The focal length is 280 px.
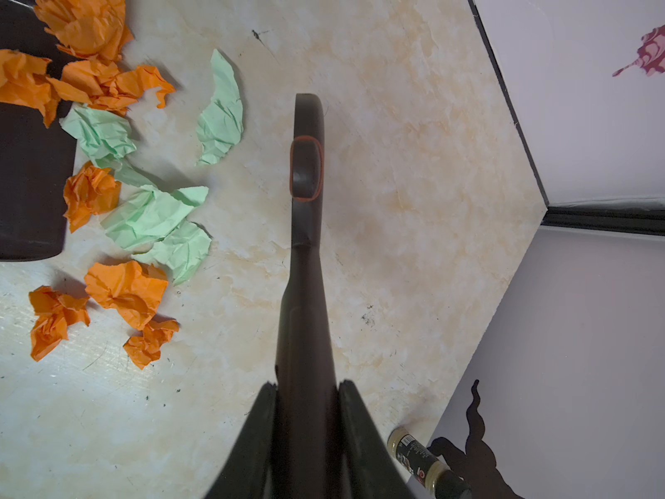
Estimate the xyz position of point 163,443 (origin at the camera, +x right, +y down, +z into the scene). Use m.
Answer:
(-0.162, 0.172, 0.260)

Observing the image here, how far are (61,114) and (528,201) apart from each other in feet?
2.24

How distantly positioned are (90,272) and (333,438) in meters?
0.23

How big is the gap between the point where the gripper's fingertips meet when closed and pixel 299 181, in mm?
98

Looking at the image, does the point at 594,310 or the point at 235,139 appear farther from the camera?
the point at 594,310

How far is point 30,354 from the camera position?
0.18m

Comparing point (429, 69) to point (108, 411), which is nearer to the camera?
point (108, 411)

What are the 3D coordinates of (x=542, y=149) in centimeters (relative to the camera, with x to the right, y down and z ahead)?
(40.0, -18.2, 57.0)

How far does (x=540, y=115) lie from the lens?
1.716ft

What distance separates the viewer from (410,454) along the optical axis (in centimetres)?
41.0

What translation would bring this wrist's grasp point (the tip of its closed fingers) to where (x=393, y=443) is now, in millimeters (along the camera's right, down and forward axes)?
(97, 219, 336)

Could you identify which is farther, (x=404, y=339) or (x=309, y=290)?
(x=404, y=339)

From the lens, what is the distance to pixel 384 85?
0.34m

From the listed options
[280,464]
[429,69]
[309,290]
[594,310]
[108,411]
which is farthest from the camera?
[594,310]

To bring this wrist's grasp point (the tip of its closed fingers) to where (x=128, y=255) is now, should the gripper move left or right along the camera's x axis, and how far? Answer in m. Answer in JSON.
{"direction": "left", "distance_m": 0.162}

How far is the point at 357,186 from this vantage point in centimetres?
33.9

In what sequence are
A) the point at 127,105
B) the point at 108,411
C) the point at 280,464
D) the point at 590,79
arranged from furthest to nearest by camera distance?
the point at 590,79
the point at 108,411
the point at 127,105
the point at 280,464

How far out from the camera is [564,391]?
1.644 ft

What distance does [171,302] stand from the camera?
0.24m

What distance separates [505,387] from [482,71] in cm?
50.7

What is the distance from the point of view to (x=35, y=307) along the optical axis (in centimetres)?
17.2

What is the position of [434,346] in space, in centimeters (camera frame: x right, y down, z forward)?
(15.8, 14.3, 46.9)

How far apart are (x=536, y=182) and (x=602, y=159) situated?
9.6 cm

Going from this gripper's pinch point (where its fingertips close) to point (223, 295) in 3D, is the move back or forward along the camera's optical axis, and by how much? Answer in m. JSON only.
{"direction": "forward", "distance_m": 0.174}

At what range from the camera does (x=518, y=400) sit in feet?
1.74

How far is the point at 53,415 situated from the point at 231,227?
199 mm

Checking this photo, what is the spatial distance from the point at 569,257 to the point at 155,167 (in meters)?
0.74
